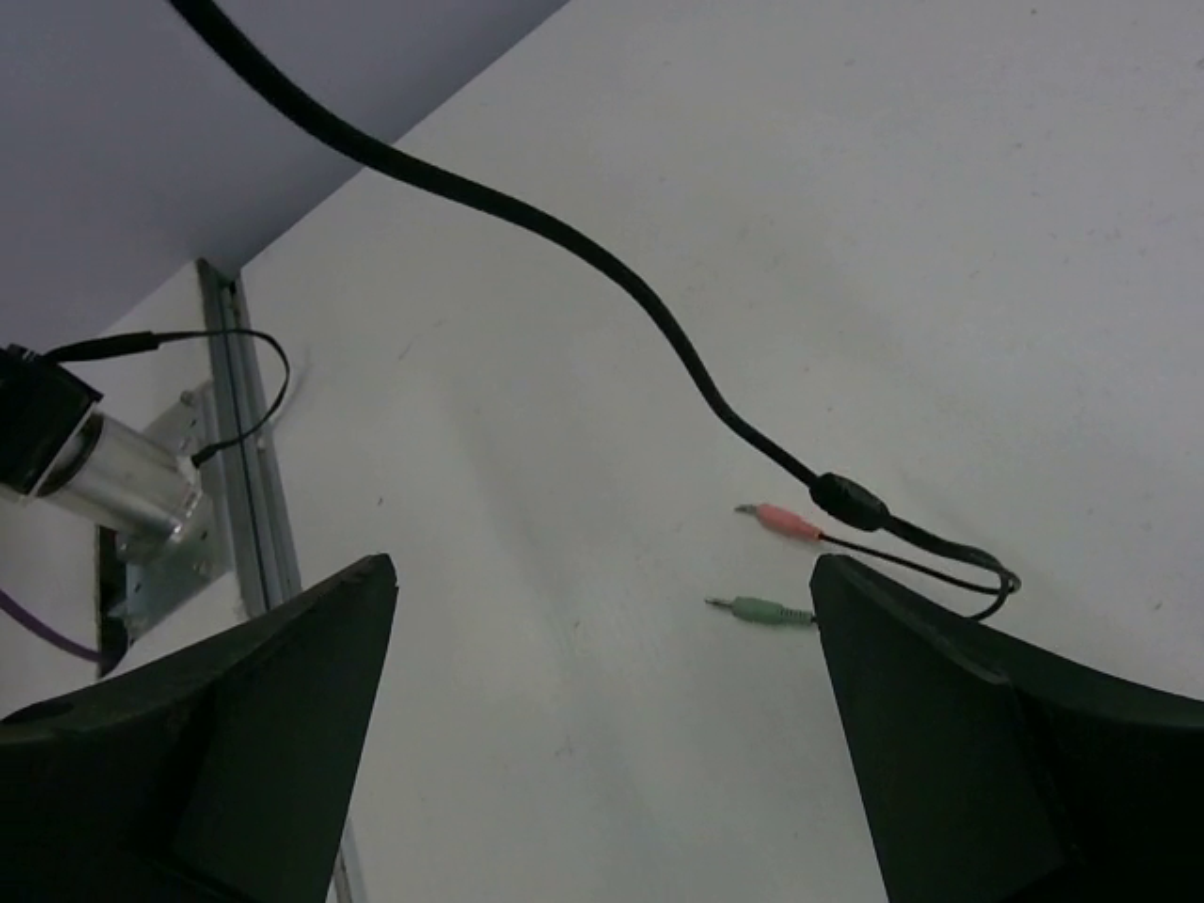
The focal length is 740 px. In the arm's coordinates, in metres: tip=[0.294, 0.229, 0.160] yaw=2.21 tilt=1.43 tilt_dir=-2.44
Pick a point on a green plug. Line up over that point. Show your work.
Green plug: pixel (755, 610)
Spot straight below the gripper: (796, 740)
Error right in the image ≈ -0.008 m
Error up in the image ≈ 0.052 m
Image right, in the arm's axes = (cos(yaw), sin(yaw)) = (cos(2.21), sin(2.21)) = (-0.597, 0.803)
Image up, in the arm's axes = (-sin(yaw), cos(yaw)) = (-0.803, -0.597)
Move = error right · image right + error up · image up = -0.008 · (-0.597, 0.803) + 0.052 · (-0.803, -0.597) = (-0.037, -0.037) m
Goal = tip + move = (0.294, 0.229) + (-0.037, -0.037) = (0.257, 0.192) m
Length of the move = √((-0.037)² + (-0.037)²) = 0.052 m
Lined up before the move (within 0.02 m)? 0.052 ≥ 0.02, so no
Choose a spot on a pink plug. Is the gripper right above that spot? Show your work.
Pink plug: pixel (776, 518)
Spot straight below the gripper: (796, 740)
Error right in the image ≈ 0.005 m (as if seen from straight overhead; perspective puts the point's pixel left of the landing spot)
Error up in the image ≈ 0.092 m
Image right, in the arm's axes = (cos(yaw), sin(yaw)) = (cos(2.21), sin(2.21)) = (-0.597, 0.803)
Image up, in the arm's axes = (-sin(yaw), cos(yaw)) = (-0.803, -0.597)
Move = error right · image right + error up · image up = 0.005 · (-0.597, 0.803) + 0.092 · (-0.803, -0.597) = (-0.077, -0.051) m
Goal = tip + move = (0.294, 0.229) + (-0.077, -0.051) = (0.217, 0.178) m
Length of the move = √((-0.077)² + (-0.051)²) = 0.092 m
Lined up (within 0.02 m)? 0.092 ≥ 0.02, so no
